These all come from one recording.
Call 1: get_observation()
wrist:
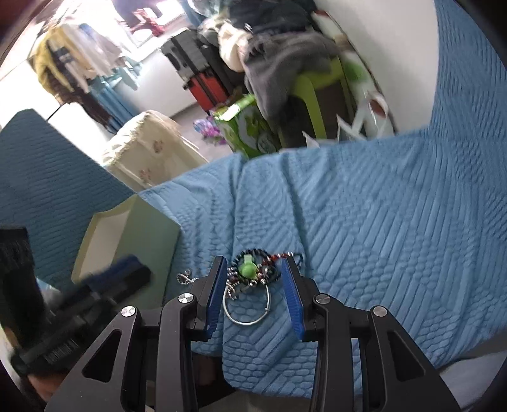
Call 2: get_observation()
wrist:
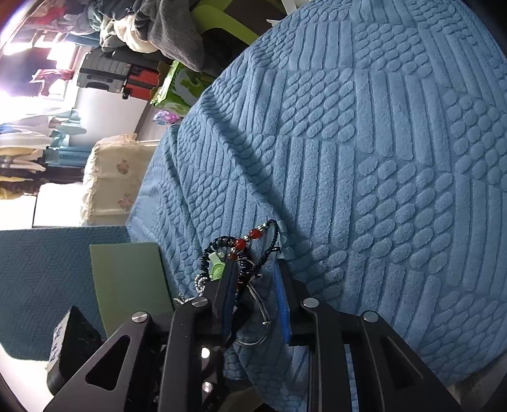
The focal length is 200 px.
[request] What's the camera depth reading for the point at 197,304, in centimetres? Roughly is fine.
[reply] 7
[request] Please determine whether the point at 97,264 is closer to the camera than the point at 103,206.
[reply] Yes
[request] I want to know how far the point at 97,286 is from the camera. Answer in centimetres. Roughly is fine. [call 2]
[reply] 18
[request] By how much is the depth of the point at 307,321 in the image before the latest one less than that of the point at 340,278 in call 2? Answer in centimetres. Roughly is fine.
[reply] 4
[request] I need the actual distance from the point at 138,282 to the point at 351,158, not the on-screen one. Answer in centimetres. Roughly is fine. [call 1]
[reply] 31
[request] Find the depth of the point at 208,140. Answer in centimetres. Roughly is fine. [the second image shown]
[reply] 20
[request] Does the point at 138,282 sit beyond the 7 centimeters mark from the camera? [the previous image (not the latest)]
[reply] Yes
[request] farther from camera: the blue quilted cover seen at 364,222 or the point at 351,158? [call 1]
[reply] point at 351,158
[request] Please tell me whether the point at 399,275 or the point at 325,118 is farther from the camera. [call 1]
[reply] point at 325,118
